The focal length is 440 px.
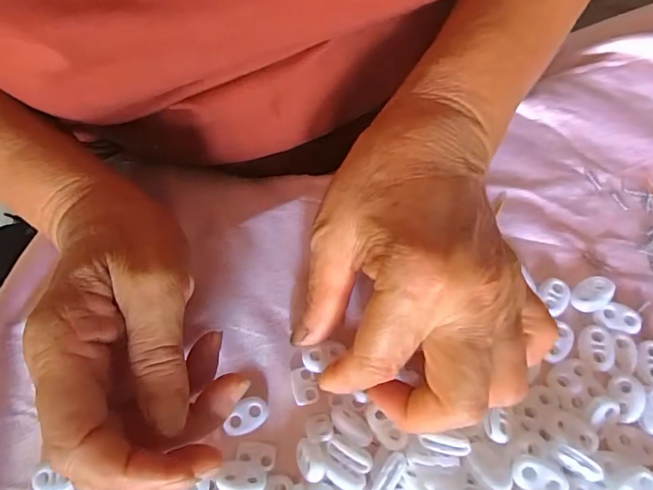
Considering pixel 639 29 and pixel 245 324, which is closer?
pixel 245 324

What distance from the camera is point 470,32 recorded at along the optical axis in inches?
8.31

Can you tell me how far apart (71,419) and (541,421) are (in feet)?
0.659

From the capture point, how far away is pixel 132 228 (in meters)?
0.180

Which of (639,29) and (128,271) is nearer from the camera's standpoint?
(128,271)

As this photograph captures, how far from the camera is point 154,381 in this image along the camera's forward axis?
16.2 centimetres

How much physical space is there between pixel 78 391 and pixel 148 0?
0.146m

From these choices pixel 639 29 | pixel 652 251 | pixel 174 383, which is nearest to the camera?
pixel 174 383

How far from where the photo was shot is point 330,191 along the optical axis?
0.202 metres

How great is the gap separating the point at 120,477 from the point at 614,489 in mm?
200

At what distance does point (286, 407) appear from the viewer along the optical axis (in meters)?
0.215

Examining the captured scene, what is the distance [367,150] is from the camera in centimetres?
19.3

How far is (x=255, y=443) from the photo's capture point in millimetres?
207

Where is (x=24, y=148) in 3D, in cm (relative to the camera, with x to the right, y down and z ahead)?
(-14.6, -4.6, 20.3)

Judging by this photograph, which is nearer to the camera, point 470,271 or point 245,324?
point 470,271

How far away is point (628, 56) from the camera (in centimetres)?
31.2

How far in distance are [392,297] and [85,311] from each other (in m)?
0.114

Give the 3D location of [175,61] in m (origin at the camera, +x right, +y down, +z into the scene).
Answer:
(-0.066, -0.079, 0.190)

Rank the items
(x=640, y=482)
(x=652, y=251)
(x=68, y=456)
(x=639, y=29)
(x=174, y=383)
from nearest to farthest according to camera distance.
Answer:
(x=68, y=456)
(x=174, y=383)
(x=640, y=482)
(x=652, y=251)
(x=639, y=29)

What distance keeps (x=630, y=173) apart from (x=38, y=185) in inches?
12.76

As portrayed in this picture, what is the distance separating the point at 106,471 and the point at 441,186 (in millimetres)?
161

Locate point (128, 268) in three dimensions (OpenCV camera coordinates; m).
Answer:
(-0.078, 0.009, 0.166)

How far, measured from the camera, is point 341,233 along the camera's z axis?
19.4 centimetres
